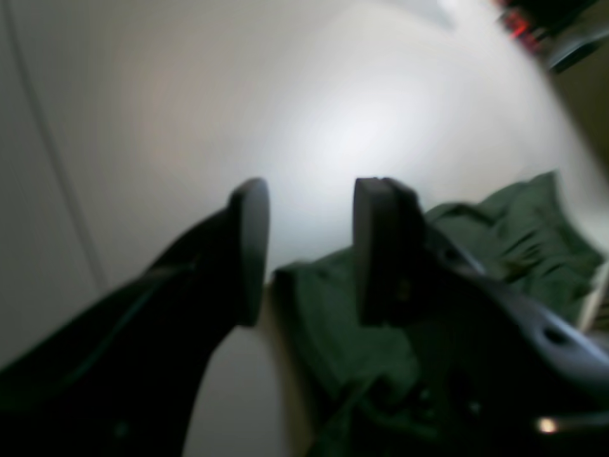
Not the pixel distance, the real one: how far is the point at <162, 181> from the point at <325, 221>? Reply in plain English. The distance from the point at <162, 181> to the point at <325, 221> is 11.9 cm.
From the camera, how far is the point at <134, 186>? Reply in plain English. Looking through the camera, the point at <134, 186> is about 19.9 cm away.
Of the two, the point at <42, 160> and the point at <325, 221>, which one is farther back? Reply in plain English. Between the point at <42, 160> and the point at <325, 221>, the one lying at greater depth is the point at <325, 221>.
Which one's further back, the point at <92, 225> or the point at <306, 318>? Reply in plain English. As for the point at <92, 225> and the point at <306, 318>, the farther away is the point at <306, 318>.
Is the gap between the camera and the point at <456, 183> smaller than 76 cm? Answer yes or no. yes
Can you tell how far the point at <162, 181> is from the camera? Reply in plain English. The scene depth at the point at <162, 181> is 21.0 cm.
